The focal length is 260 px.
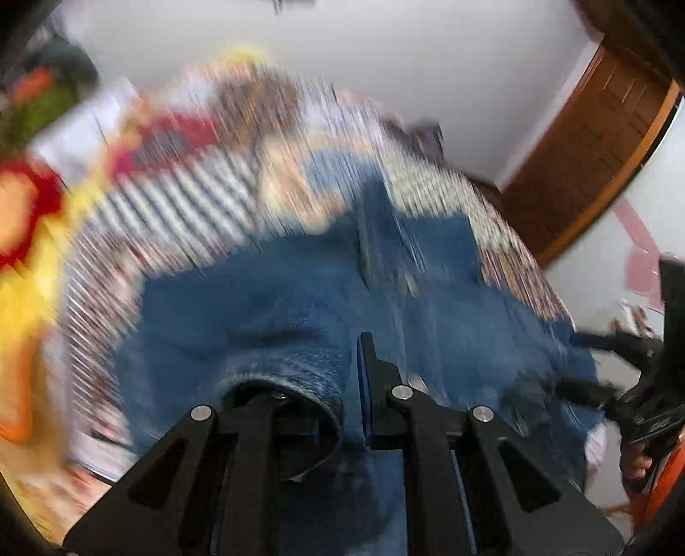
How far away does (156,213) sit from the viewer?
0.24 m

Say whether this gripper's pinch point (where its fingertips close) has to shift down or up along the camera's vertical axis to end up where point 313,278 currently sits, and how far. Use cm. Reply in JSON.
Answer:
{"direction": "up", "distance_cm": 3.2}

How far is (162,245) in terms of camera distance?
0.24m

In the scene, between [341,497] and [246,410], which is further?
[341,497]

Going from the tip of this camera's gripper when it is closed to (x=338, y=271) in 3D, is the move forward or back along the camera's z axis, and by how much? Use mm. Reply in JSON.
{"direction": "forward", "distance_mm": 114}

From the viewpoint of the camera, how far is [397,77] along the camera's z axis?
3.763ft

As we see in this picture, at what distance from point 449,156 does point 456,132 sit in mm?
214

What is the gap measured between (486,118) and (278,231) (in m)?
1.93

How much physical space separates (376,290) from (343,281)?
0.03 metres

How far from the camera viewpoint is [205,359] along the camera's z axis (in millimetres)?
178

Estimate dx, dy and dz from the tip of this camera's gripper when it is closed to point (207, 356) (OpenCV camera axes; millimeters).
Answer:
(-106, 29, 48)

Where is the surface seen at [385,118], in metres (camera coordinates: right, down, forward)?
(0.113, -0.411, 0.597)

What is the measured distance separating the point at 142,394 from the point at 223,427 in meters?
0.16

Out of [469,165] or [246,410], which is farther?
[469,165]

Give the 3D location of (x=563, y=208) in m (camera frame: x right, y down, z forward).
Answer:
(1.611, -0.489, 1.366)

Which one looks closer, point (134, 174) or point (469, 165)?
point (134, 174)

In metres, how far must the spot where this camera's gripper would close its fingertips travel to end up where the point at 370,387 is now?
0.05

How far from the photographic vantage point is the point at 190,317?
0.19m

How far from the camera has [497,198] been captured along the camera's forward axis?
2001 millimetres

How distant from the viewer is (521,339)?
0.29 m

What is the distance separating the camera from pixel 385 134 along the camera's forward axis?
52.8 centimetres

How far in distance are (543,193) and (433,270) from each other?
203.5 cm

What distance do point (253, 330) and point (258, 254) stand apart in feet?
0.23

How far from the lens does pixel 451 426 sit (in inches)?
2.47

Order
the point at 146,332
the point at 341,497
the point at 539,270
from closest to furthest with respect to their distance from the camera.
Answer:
the point at 341,497
the point at 146,332
the point at 539,270

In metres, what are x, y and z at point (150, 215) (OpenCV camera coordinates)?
(-0.216, -0.067, 0.232)

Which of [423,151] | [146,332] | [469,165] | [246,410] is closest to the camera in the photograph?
[246,410]
